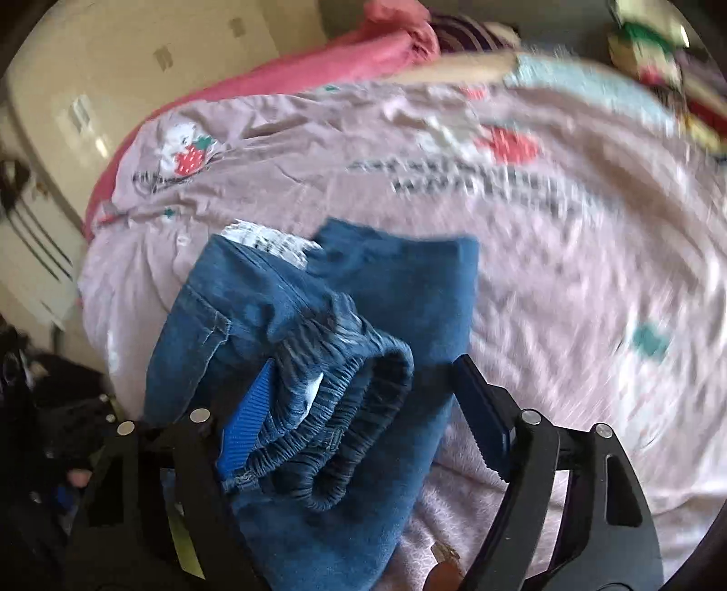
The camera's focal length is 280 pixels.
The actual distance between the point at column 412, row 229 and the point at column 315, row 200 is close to 11.0 centimetres.
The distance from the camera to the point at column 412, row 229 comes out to 19.8 centimetres.
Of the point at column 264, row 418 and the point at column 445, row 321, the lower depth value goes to the point at column 264, row 418.
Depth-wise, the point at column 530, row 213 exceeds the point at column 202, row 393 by 6.4 centimetres.
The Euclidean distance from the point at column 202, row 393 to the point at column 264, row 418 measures 5.6 centimetres.
